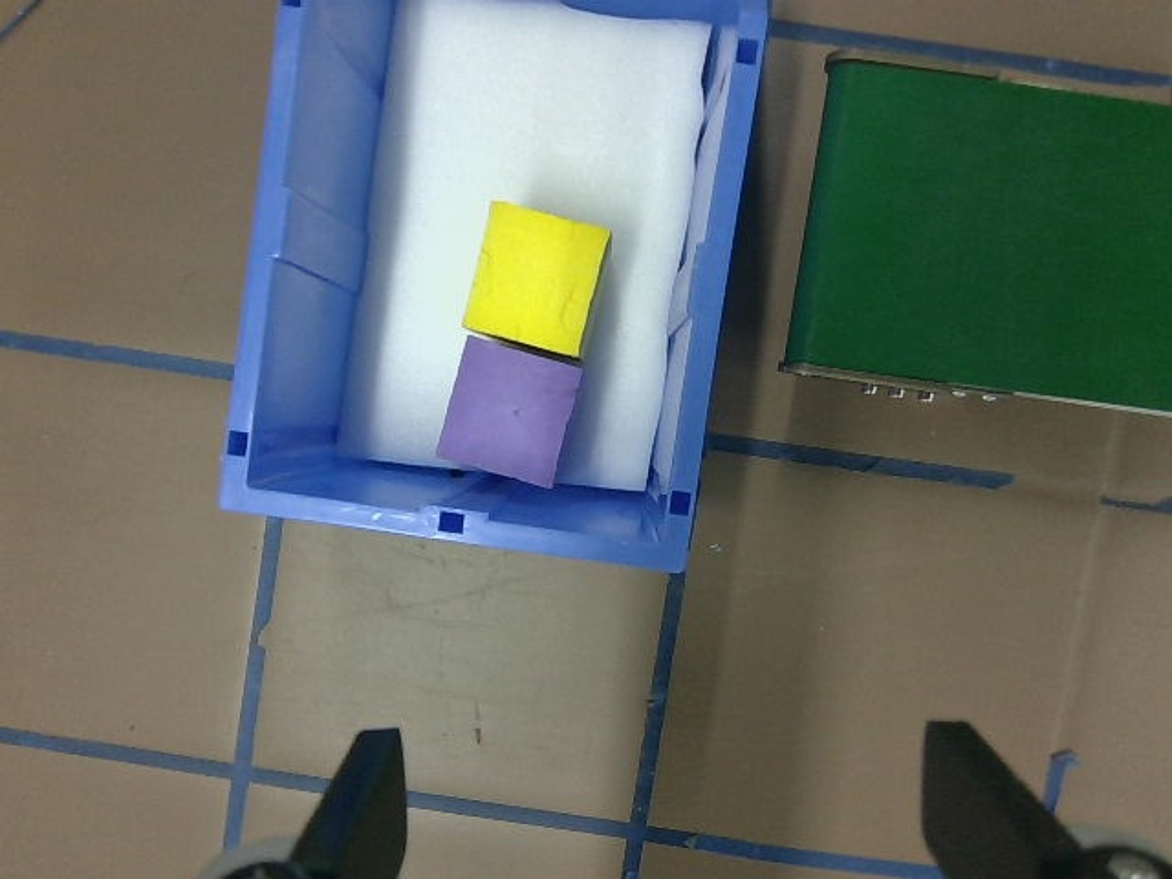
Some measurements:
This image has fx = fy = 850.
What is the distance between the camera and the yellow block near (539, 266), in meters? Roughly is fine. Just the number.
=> 0.41
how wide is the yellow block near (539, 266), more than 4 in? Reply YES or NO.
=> NO.
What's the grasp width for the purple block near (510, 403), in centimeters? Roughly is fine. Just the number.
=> 6
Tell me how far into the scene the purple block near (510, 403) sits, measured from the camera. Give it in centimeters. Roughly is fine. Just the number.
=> 41
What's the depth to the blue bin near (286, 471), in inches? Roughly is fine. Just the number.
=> 16
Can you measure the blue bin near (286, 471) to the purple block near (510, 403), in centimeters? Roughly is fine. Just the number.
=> 11
